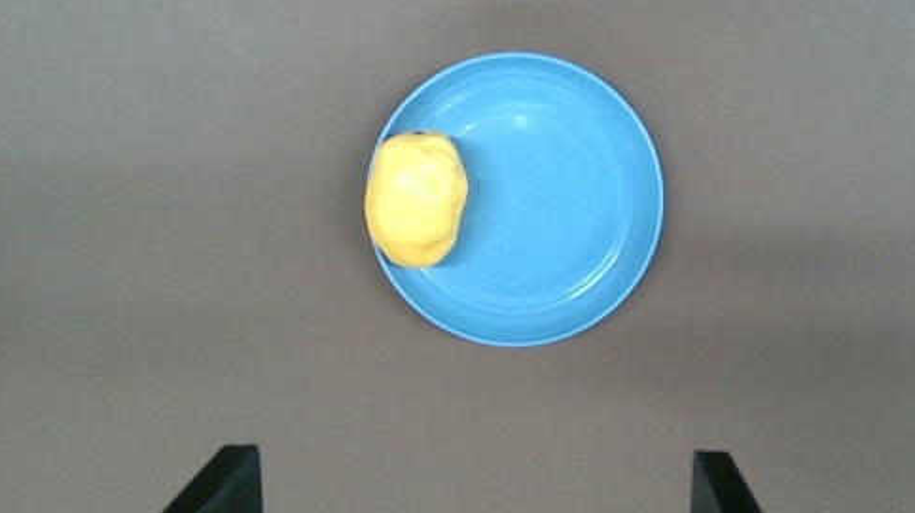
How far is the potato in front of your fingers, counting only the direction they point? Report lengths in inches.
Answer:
11.6 in
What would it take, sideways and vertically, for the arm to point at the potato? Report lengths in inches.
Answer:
2.2 in left, 1.0 in up
